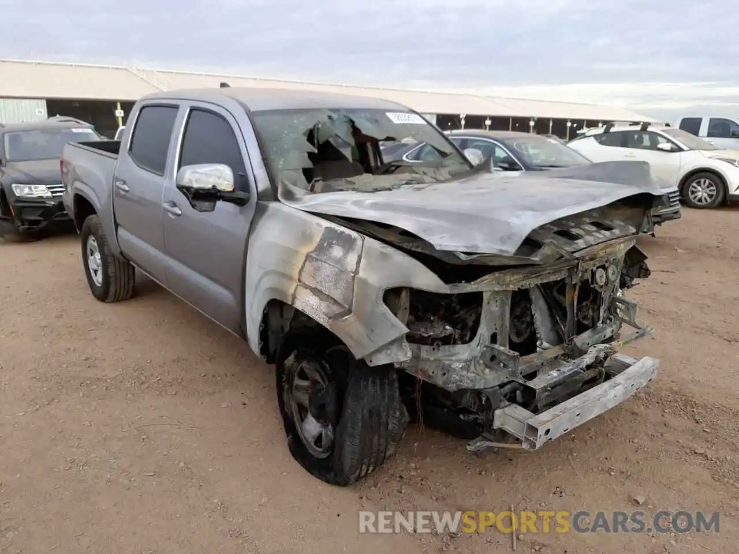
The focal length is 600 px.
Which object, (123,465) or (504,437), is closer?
(504,437)

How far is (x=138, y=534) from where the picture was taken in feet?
9.22

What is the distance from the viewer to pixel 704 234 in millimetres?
9289

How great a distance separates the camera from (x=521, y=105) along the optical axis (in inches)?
1647

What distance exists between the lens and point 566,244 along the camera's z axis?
2756 mm

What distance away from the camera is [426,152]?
14.3 ft

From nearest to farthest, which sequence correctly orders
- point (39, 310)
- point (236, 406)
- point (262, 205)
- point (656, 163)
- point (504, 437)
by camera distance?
point (504, 437), point (262, 205), point (236, 406), point (39, 310), point (656, 163)

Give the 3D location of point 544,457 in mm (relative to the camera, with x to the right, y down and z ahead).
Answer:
(996, 1026, 3418)

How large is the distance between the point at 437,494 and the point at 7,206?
8.82 meters

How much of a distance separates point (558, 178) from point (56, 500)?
3389 mm

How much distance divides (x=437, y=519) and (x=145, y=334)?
326 centimetres

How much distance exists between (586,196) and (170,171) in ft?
9.00

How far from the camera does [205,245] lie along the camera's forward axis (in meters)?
3.75

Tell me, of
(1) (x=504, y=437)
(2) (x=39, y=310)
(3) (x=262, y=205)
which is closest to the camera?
(1) (x=504, y=437)

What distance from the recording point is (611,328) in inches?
131

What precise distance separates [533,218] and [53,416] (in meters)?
3.21

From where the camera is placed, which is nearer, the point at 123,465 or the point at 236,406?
the point at 123,465

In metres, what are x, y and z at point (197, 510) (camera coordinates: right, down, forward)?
(-0.85, 1.16, 2.98)

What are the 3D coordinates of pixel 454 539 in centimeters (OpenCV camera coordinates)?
(39, 122, 280)

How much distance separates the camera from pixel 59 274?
721cm

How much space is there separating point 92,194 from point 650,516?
5070mm

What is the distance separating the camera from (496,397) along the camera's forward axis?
9.05 feet

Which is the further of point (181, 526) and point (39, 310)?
point (39, 310)
